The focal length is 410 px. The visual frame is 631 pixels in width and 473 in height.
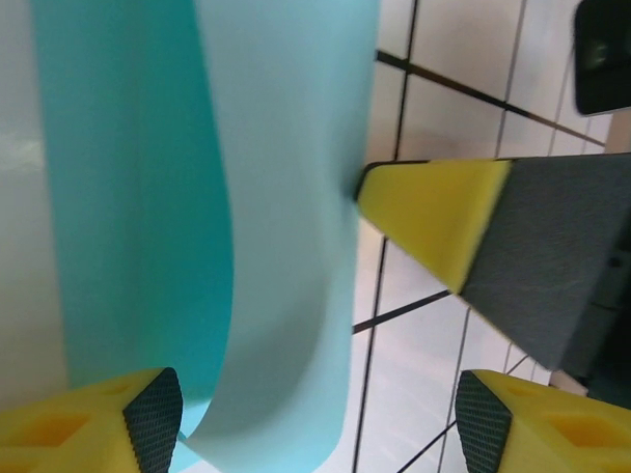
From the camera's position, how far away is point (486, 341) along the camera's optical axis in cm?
28.4

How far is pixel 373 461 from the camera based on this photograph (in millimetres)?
197

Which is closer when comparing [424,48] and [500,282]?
[500,282]

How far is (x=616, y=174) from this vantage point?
0.097 m

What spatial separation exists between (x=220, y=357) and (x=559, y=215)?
96mm

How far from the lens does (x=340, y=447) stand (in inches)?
6.82

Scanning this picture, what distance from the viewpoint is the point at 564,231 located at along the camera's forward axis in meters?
0.099

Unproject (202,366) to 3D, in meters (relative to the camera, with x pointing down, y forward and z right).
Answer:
(0.036, 0.112, -0.031)

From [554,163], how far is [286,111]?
0.069 metres

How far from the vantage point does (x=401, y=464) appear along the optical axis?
223 millimetres

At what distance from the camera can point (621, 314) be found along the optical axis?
10.9cm

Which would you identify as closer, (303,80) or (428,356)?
(303,80)

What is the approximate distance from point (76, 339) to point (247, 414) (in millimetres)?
62

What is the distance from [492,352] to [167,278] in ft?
0.889

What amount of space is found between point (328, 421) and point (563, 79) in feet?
0.905

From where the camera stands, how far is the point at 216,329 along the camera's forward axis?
112 mm

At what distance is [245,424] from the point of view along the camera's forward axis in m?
0.129

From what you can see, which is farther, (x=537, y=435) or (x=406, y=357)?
(x=406, y=357)

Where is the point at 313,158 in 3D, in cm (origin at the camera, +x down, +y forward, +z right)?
(-2.4, 12.5, 0.0)

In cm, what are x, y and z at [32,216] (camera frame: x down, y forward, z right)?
(-0.4, 7.5, -5.3)

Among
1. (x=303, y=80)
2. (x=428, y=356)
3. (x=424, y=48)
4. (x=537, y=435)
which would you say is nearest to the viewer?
(x=537, y=435)

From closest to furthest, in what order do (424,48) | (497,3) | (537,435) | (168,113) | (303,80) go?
(537,435)
(168,113)
(303,80)
(424,48)
(497,3)

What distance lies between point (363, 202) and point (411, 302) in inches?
3.39
